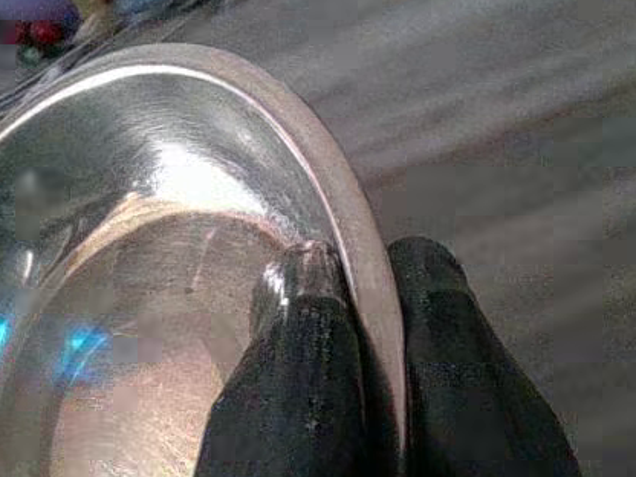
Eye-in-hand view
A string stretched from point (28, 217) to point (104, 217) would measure 21 mm.
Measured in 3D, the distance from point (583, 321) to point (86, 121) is 115 mm.
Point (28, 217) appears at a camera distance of 162 mm.
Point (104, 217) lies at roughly 162 mm from the camera.
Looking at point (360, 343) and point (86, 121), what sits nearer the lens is point (360, 343).
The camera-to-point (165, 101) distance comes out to 130 mm.
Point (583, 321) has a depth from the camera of 120 mm.
